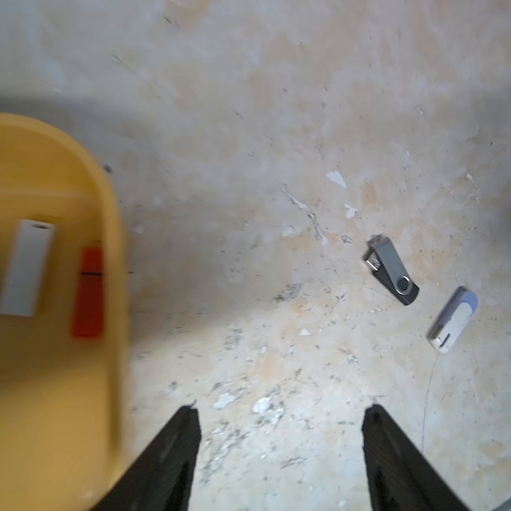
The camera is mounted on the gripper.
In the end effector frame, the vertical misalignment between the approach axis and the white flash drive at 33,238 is 0.6in up.
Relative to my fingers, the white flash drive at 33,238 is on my left.
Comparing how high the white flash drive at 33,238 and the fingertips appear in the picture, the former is higher.
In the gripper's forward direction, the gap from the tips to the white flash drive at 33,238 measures 4.3in.
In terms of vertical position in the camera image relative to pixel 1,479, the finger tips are further up.
